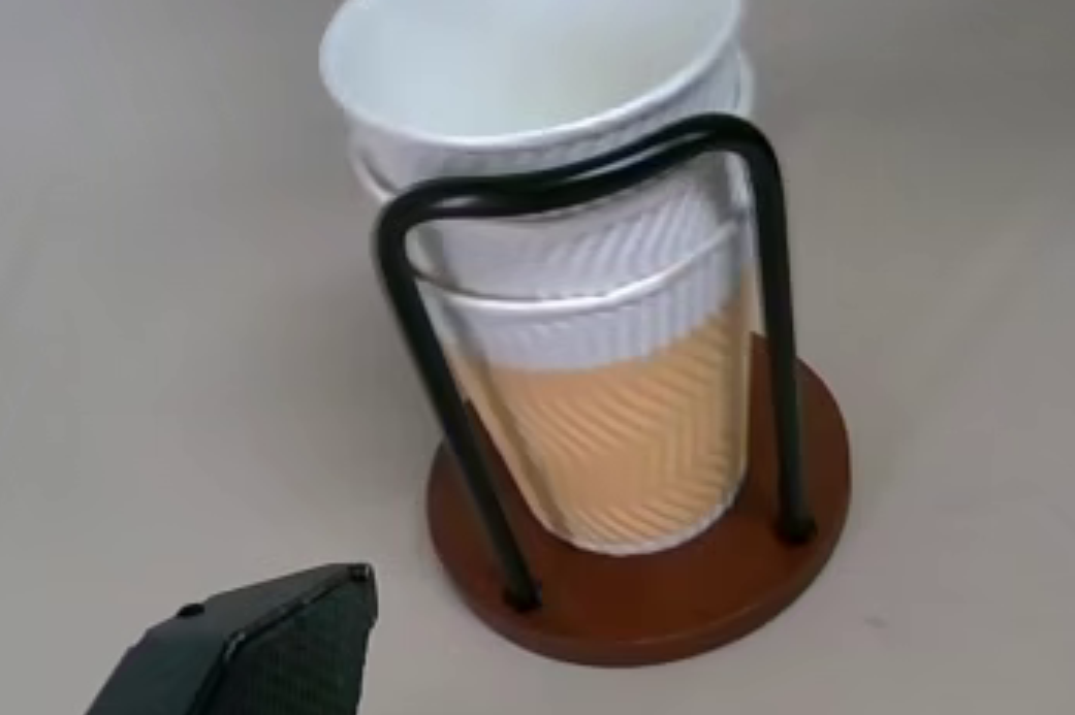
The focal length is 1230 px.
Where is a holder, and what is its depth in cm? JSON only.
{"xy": [574, 605], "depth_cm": 27.2}
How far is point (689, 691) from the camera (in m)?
0.27
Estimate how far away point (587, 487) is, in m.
0.25
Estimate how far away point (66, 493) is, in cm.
33.3
